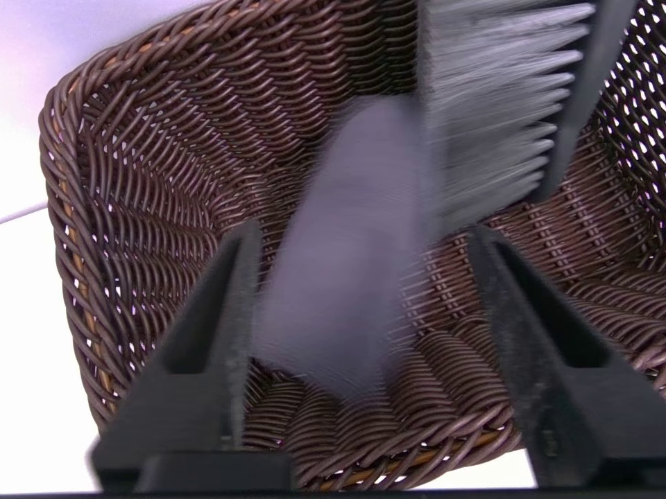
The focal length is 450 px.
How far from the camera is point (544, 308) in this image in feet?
0.34

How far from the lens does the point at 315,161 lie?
10.93 inches

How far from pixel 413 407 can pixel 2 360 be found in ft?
0.91

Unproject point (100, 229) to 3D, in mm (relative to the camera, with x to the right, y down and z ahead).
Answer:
(-98, -8, 187)

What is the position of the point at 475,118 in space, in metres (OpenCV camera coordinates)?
(0.055, -0.051, 0.173)

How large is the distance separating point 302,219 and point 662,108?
0.600 feet

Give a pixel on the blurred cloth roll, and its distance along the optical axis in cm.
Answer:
[338, 256], 20.9 cm

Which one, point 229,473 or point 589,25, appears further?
point 589,25

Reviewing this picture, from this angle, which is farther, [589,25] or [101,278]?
[101,278]

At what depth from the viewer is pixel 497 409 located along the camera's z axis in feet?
0.48

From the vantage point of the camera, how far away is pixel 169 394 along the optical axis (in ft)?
0.26

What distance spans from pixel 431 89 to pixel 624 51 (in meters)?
0.14

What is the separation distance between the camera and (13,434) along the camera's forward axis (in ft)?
0.90

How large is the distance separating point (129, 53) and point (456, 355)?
0.643ft

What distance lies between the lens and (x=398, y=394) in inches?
7.26

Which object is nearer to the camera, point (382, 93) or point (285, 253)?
point (285, 253)

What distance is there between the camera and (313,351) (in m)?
0.20

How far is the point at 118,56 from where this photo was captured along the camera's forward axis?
193 mm
